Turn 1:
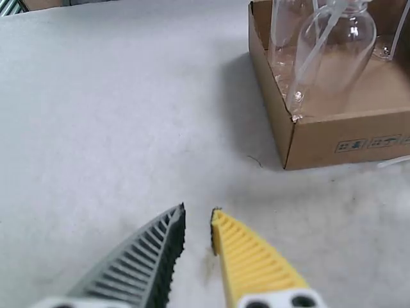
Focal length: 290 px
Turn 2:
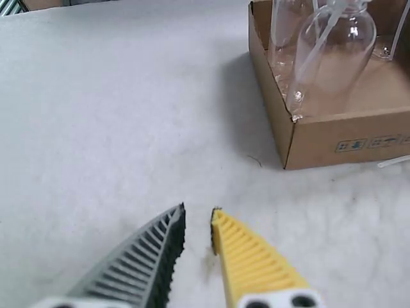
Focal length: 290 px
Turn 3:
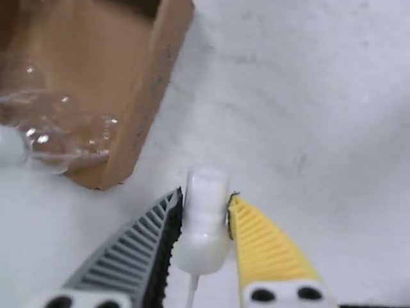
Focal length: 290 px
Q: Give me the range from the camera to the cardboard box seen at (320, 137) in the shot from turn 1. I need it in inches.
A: 7.0
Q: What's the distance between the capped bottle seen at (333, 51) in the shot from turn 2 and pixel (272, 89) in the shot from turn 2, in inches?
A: 2.0
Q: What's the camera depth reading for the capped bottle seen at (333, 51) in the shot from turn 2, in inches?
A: 6.3
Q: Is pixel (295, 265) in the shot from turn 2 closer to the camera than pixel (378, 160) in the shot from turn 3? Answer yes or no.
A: yes
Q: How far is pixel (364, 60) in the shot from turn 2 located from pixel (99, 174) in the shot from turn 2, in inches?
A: 7.4
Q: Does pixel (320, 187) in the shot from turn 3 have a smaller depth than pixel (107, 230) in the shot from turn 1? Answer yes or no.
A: no
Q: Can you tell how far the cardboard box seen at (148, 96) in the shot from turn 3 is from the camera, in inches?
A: 8.7
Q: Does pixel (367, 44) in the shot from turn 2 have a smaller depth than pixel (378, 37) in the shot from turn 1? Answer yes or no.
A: yes
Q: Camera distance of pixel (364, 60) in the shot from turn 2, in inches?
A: 6.4
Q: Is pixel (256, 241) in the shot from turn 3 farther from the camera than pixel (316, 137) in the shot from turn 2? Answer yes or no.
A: no
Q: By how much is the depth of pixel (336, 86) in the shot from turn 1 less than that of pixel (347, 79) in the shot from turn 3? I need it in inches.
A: 1.5
